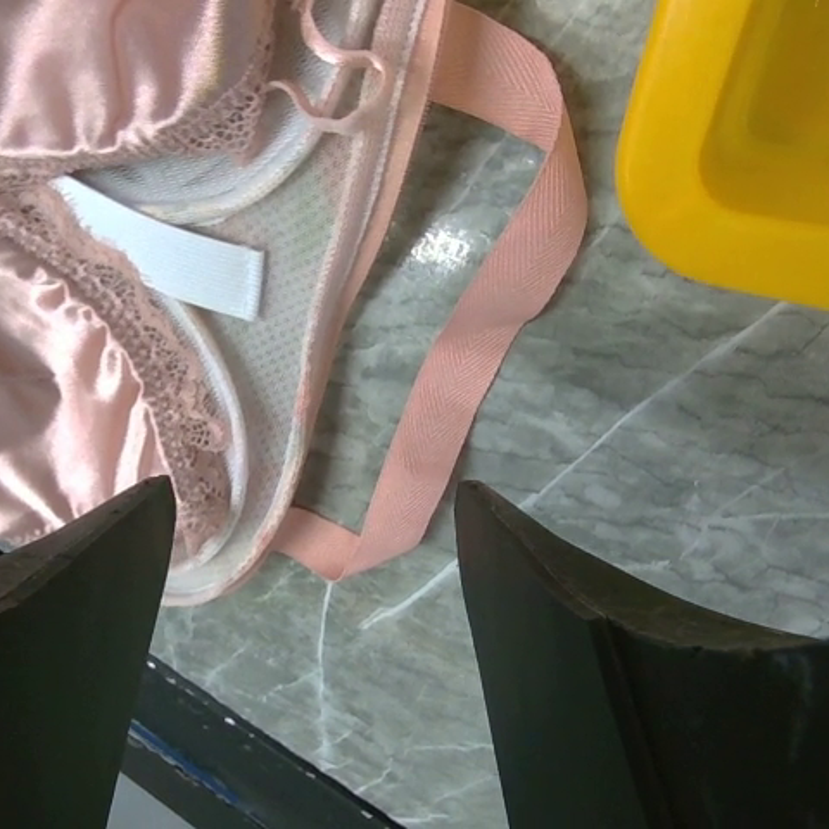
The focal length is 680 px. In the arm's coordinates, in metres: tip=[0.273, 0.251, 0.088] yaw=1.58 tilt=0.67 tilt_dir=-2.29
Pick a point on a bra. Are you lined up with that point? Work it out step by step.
Bra: pixel (28, 346)
Where the gripper would land, going straight down: (440, 383)
Gap right in the image ≈ -0.149 m
Gap up in the image ≈ -0.005 m (measured parallel to the ground, though from here the point appears above the landing spot)
Image right, in the arm's axes = (cos(yaw), sin(yaw)) = (cos(1.58), sin(1.58)) = (-0.009, 1.000)
Image up, in the arm's axes = (-sin(yaw), cos(yaw)) = (-1.000, -0.009)
Move = gap right * image right + gap up * image up = -0.149 * (-0.009, 1.000) + (-0.005) * (-1.000, -0.009) = (0.006, -0.149) m
Goal = tip + move = (0.273, 0.251) + (0.006, -0.149) = (0.279, 0.102) m
Length of the move = sqrt(0.006^2 + (-0.149)^2) = 0.149 m
Lined up (within 0.02 m)? 0.149 >= 0.02, so no
